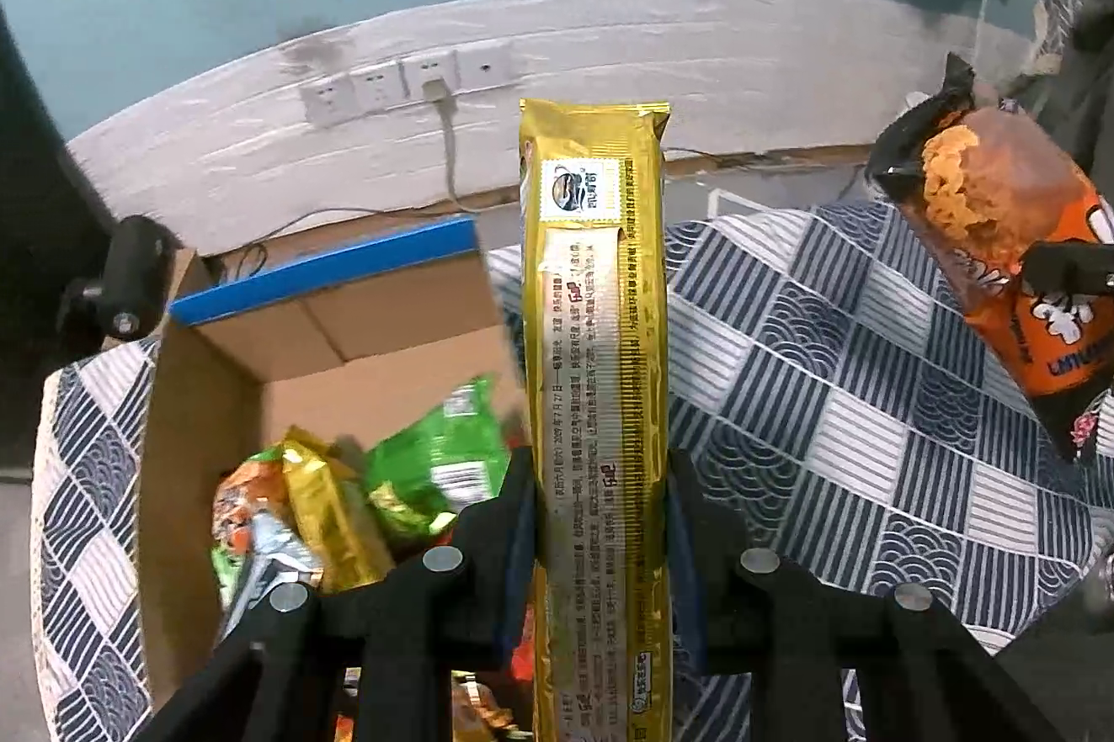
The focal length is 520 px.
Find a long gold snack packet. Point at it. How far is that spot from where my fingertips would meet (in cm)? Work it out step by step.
Where the fingertips would meet: at (595, 462), depth ≈ 13.1 cm
Long gold snack packet: at (588, 161), depth ≈ 12.1 cm
Forward = object depth - fingertip depth = 12.1 - 13.1 = -1.0 cm
Right of the fingertips ≈ -0.2 cm
Down from the fingertips ≈ -7.5 cm
Distance = sqrt(forward^2 + right^2 + down^2) = sqrt((-1.0)^2 + (-0.2)^2 + (-7.5)^2) = 7.6 cm
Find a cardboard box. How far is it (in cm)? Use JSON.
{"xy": [349, 340], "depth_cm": 34.2}
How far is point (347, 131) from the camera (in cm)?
75.2
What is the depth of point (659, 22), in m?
0.730
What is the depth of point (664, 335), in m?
0.115
